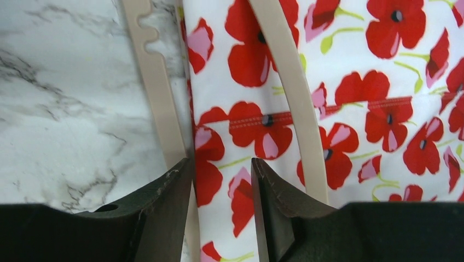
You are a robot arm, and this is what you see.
- distance from fingertips to the poppy-print skirt? Give it in cm. No need to be exact. Say it as you would aloud.
- Seventeen centimetres
